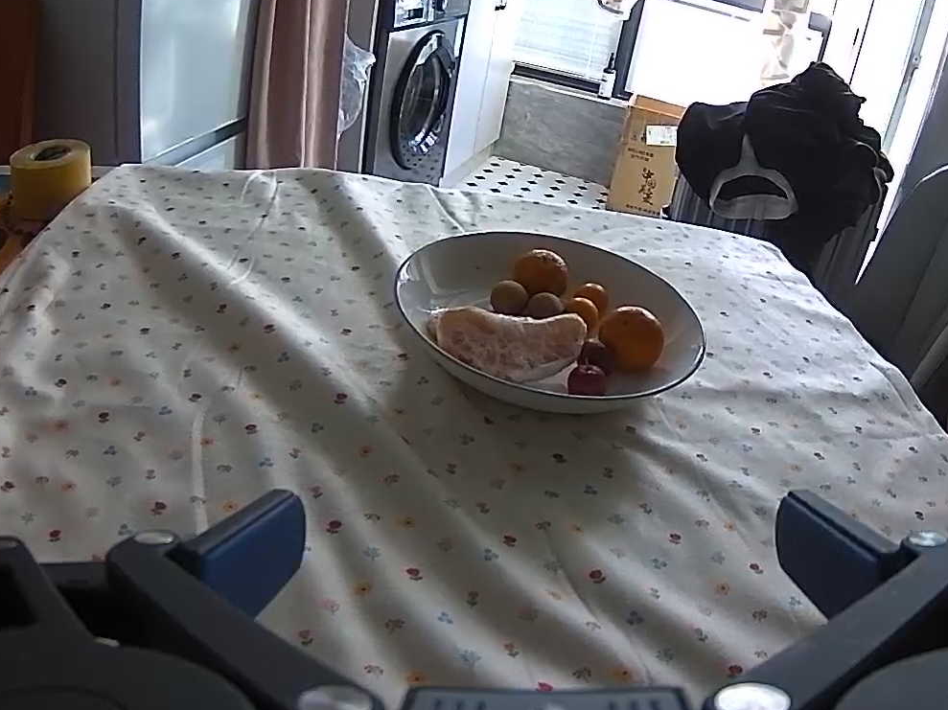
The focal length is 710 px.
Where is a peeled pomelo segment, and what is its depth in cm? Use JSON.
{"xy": [507, 341], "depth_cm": 42.5}
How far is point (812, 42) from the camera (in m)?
2.596
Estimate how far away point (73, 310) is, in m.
0.401
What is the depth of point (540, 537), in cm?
33.7
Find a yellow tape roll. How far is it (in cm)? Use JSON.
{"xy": [49, 178], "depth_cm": 49.8}
